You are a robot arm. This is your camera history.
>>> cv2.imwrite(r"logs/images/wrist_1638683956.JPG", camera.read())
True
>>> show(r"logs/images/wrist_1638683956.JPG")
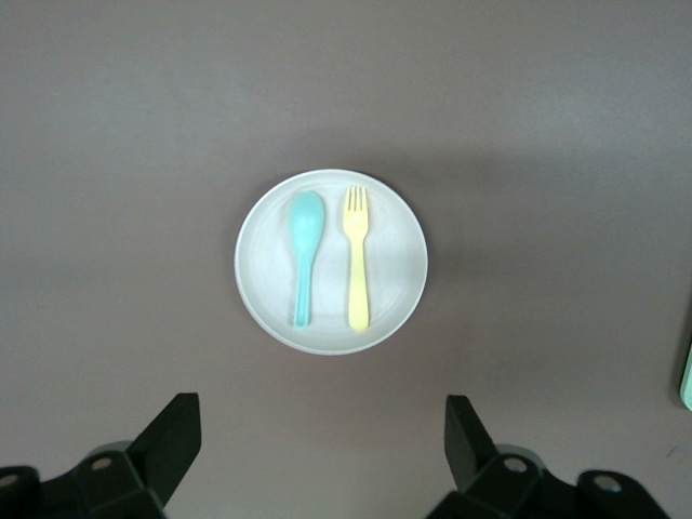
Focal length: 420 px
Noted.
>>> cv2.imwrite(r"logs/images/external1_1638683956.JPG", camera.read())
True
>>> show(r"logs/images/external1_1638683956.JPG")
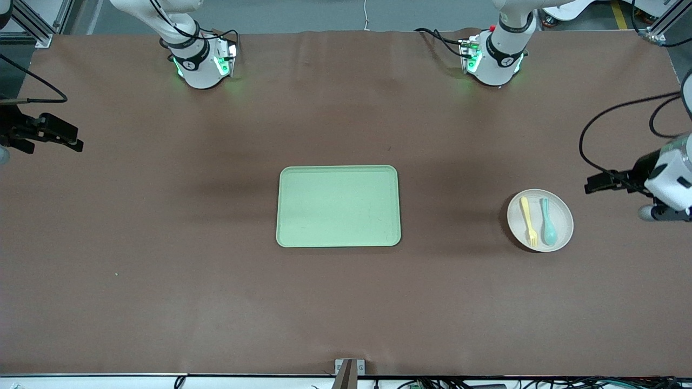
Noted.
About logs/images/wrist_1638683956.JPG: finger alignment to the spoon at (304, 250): 3.7 centimetres to the left / 5.3 centimetres up
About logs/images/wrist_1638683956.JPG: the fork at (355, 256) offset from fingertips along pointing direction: 28.7 centimetres
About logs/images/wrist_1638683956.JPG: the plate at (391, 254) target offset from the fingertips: 5.6 centimetres to the right / 4.7 centimetres up / 29.5 centimetres forward
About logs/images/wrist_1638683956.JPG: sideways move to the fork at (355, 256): 1.6 centimetres to the right
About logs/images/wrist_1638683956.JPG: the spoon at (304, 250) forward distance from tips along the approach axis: 27.5 centimetres
